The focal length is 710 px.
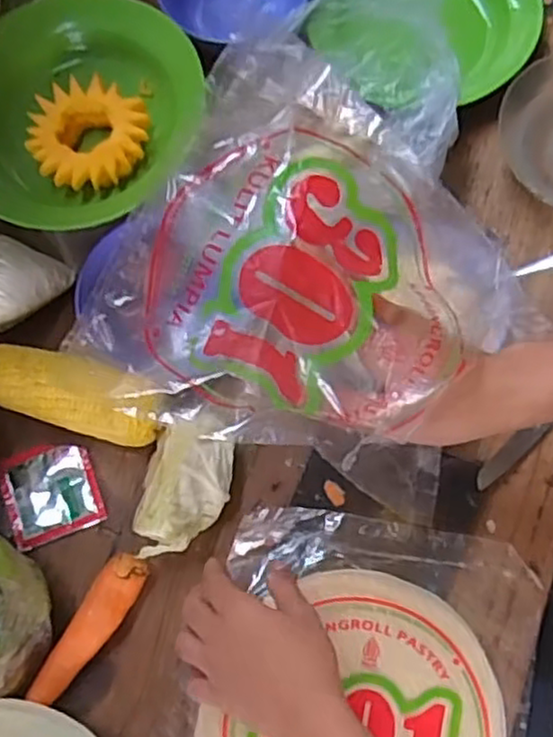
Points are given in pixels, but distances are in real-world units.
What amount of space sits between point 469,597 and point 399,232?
306 millimetres

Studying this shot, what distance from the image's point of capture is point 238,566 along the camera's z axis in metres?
0.563

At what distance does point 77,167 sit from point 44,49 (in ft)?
0.422

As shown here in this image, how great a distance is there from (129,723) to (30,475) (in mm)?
226

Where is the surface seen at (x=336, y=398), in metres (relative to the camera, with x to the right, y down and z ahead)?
(0.035, 0.018, 0.416)

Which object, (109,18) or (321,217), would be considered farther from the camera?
(109,18)

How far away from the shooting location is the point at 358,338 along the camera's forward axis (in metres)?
0.394

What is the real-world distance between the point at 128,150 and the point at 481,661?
497 mm

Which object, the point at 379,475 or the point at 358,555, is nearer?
the point at 379,475

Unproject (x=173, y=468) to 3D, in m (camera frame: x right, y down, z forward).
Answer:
(-0.080, 0.077, 0.544)

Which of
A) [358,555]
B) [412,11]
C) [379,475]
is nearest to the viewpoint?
[379,475]

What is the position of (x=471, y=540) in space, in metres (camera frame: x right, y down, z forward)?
(0.156, 0.138, 0.559)

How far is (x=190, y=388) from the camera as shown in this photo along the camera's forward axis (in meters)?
0.435

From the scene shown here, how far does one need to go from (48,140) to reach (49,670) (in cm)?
43.2

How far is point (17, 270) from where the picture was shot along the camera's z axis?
619 millimetres

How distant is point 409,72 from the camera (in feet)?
2.183

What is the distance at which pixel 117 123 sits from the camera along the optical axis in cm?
60.1

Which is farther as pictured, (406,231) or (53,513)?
(53,513)

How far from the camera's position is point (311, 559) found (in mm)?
558

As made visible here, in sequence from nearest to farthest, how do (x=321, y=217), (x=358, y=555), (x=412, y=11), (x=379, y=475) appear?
(x=321, y=217)
(x=379, y=475)
(x=358, y=555)
(x=412, y=11)

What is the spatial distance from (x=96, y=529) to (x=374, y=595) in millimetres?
241

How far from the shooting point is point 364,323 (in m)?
0.393

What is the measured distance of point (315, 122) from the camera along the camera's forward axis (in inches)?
16.80
